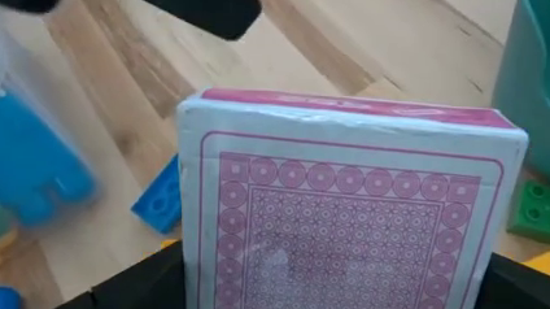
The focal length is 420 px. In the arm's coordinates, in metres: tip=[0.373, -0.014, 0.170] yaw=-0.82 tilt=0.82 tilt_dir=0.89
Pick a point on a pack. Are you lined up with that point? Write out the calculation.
Pack: at (344, 262)
Going straight down, the gripper lands at: (326, 257)
Offset right in the picture: about 0.004 m
Offset up in the picture: about -0.007 m
Picture right, in the arm's axes = (cos(yaw), sin(yaw)) = (cos(-0.82), sin(-0.82)) = (0.682, -0.731)
Picture up, in the arm's axes = (-sin(yaw), cos(yaw)) = (0.731, 0.682)
Move = offset right * picture right + offset up * picture up = 0.004 * (0.682, -0.731) + (-0.007) * (0.731, 0.682) = (-0.002, -0.008) m
New position = tip + move = (0.373, -0.014) + (-0.002, -0.008) = (0.371, -0.022) m
Length of the move = sqrt((-0.002)^2 + (-0.008)^2) = 0.008 m
Lined up (within 0.02 m)? 0.008 < 0.02, so yes
